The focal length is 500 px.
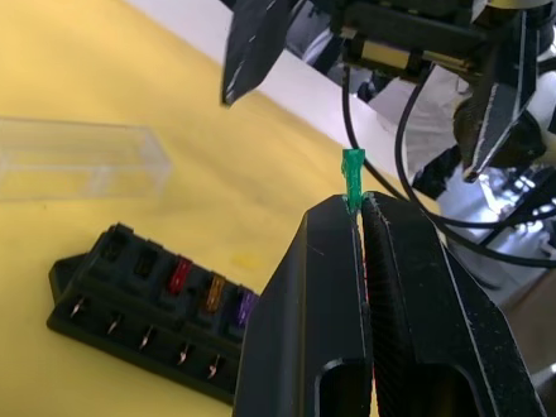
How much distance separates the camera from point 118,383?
8.38 inches

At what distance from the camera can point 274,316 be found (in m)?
0.067

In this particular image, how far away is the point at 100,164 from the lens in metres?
0.289

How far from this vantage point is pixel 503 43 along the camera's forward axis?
18.2cm

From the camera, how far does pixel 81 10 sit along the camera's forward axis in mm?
422

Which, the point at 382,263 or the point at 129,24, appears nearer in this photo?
the point at 382,263

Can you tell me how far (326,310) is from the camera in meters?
0.064

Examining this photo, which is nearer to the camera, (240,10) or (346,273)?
(346,273)

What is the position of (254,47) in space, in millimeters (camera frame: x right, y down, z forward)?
(-8, -56, 171)

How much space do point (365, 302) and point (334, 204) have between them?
2.7cm

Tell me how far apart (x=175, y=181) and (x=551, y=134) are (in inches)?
9.90

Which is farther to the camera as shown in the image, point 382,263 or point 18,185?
point 18,185

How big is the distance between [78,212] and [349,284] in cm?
22.3

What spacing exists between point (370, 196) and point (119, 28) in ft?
1.334

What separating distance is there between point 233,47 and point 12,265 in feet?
0.452

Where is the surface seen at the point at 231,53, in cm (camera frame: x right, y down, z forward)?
(-1.6, -5.3, 16.8)

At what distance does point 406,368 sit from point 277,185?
330 mm

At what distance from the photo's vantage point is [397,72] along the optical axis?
7.79 inches

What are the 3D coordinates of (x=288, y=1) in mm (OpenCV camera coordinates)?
(4, -77, 181)

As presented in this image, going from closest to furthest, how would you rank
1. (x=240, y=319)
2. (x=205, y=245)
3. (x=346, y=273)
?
(x=346, y=273) < (x=240, y=319) < (x=205, y=245)

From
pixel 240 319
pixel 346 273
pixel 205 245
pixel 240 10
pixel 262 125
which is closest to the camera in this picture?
pixel 346 273

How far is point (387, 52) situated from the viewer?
193 mm

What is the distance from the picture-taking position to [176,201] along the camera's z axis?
307 millimetres
